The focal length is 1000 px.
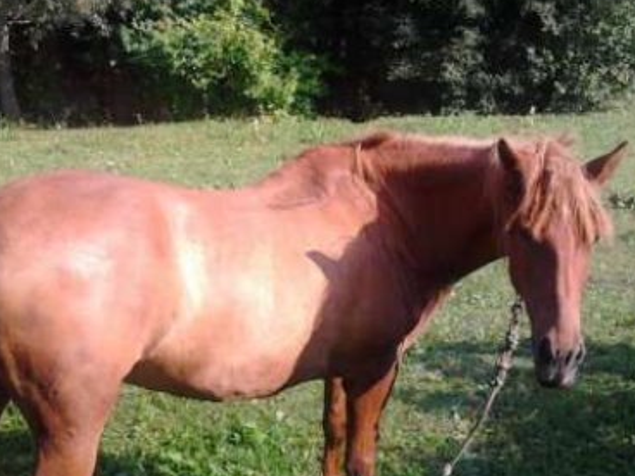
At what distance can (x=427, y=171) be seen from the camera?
3926 mm

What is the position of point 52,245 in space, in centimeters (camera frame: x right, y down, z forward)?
(-82, 2, 309)

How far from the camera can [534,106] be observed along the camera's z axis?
21.0 m

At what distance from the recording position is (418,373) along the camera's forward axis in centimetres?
605

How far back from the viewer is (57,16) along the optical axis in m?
19.4

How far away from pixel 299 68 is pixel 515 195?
59.6ft

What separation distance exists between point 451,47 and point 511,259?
1781 centimetres

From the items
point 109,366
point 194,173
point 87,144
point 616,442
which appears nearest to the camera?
point 109,366

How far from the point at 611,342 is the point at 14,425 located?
376cm

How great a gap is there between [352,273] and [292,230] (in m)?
0.29

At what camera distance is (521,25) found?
68.4ft

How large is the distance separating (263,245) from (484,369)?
117 inches

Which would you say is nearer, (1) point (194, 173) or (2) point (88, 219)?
(2) point (88, 219)

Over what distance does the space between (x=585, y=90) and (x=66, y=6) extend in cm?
1051

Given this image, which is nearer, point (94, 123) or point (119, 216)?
point (119, 216)

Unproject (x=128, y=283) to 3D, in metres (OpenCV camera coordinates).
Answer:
(-0.60, 0.15, 3.17)

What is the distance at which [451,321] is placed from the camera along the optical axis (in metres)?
6.98

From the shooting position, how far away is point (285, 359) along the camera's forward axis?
3.58 meters

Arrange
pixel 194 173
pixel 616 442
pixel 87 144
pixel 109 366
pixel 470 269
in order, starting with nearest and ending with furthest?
pixel 109 366 → pixel 470 269 → pixel 616 442 → pixel 194 173 → pixel 87 144

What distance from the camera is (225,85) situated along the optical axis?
66.3ft

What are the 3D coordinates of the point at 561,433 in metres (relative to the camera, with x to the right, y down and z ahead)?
(1.28, 1.03, 5.27)

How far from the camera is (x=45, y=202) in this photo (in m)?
3.22

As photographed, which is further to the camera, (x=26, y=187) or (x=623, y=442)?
(x=623, y=442)
